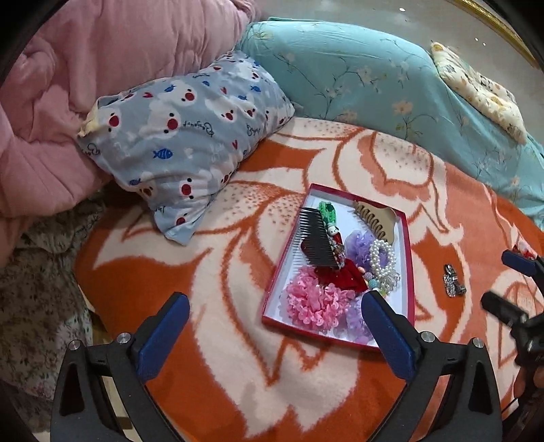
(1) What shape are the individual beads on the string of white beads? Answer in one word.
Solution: Round
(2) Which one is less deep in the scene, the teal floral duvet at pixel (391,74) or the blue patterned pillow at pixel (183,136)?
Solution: The blue patterned pillow
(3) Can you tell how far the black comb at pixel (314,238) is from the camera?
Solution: Around 0.343 m
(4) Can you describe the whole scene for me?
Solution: A shallow container of hair accessories and beads sits on a bed with an orange and cream patterned sheet. A pale blue patterned pillow, a bunched pink cover and a teal floral cover lie around it. Black and blue gripper fingers reach in at the bottom, and part of another black and blue gripper shows at the right edge.
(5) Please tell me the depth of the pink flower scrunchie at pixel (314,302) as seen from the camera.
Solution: Around 0.269 m
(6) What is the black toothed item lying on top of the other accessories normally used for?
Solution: It is normally used for combing or holding hair.
